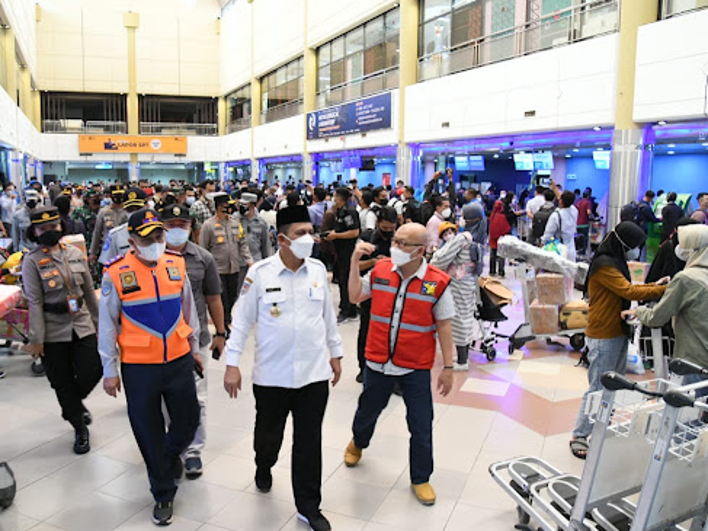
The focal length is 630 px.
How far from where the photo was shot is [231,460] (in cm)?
440

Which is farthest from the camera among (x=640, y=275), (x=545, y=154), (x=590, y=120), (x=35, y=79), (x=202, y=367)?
(x=35, y=79)

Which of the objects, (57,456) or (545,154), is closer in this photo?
(57,456)

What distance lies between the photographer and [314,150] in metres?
24.3

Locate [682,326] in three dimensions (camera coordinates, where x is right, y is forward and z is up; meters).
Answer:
(2.10, 4.16, -0.39)

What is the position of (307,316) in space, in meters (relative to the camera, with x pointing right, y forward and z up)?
(-0.26, 3.52, -0.29)

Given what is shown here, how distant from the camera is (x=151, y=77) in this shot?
126ft

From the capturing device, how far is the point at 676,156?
1703cm

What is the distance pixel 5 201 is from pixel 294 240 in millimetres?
12876

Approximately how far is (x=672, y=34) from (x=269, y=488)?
10277mm

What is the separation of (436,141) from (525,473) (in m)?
14.4

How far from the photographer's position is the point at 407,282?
3.89 m

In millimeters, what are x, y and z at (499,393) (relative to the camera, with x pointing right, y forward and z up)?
(1379, 6042, -1220)

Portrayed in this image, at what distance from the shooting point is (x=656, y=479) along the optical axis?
2.75m

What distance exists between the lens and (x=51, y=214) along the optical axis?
4.42 meters

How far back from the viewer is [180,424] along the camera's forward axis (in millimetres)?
3571

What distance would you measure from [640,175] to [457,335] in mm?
6837

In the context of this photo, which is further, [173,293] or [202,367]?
[202,367]

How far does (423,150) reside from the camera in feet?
62.3

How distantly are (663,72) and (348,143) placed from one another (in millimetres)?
11903

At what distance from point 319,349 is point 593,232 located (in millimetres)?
12972

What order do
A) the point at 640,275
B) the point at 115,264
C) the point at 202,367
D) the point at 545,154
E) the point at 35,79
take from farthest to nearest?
1. the point at 35,79
2. the point at 545,154
3. the point at 640,275
4. the point at 202,367
5. the point at 115,264
